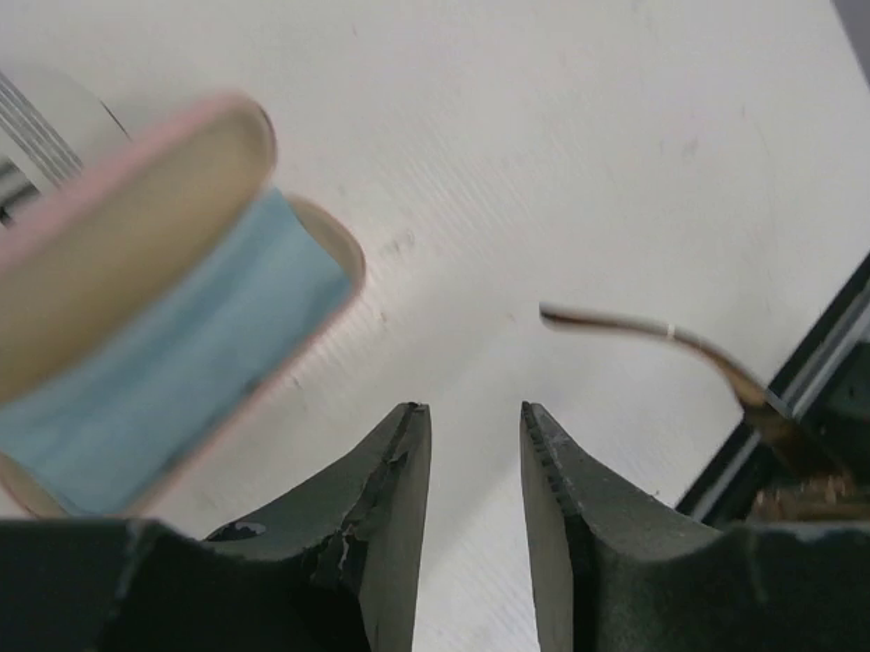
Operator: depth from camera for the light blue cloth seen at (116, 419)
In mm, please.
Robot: Roughly 229 mm
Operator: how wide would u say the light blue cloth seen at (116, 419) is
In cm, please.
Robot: Roughly 5.1 cm
